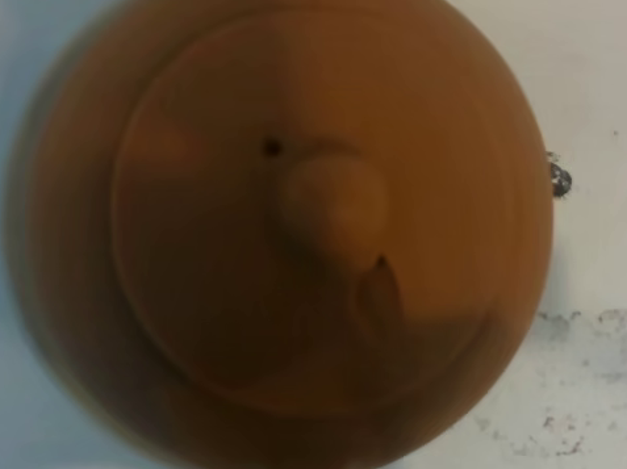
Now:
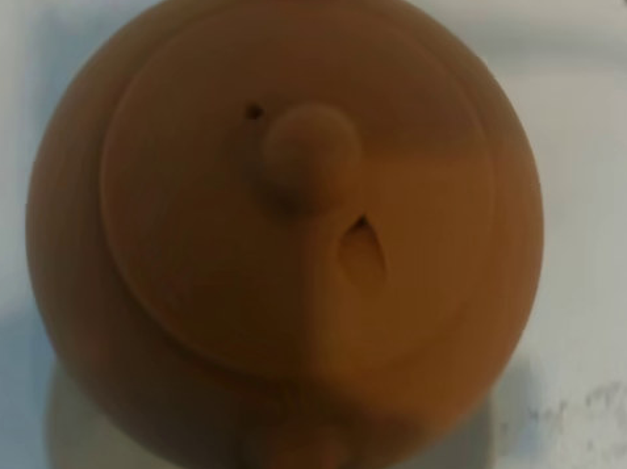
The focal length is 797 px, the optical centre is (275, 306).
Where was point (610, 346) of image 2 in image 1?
out of view
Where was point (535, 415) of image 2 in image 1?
[544, 316]
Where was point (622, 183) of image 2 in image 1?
out of view
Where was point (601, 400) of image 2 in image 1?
[614, 321]
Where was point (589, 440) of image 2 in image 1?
[587, 358]
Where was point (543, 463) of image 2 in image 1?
[534, 365]
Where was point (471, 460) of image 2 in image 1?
hidden
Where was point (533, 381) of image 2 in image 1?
[556, 280]
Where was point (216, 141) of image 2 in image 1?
moved
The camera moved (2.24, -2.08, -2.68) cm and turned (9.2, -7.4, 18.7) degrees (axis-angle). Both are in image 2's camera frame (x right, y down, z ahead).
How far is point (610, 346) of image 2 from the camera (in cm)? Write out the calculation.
Match in image 1: out of view, so can't triangulate
Depth ≈ 20.5 cm
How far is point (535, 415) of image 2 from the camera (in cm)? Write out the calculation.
Match in image 1: (544, 316)
Lens distortion: small
Without the rotation = (544, 316) rotated by (-9.2, 7.4, -18.7) degrees = (675, 337)
Shift in x = 675 - 535 = 140 px
Pixels from centre = 675 - 275 = 400 px
Depth = (focal length · move right - pixels from centre · move ahead) / shift = (797 · 2.24 - 400 · (-2.68)) / 140 = (1785.28 - (-1072)) / 140 = 2857.28 / 140 = 20.4 cm
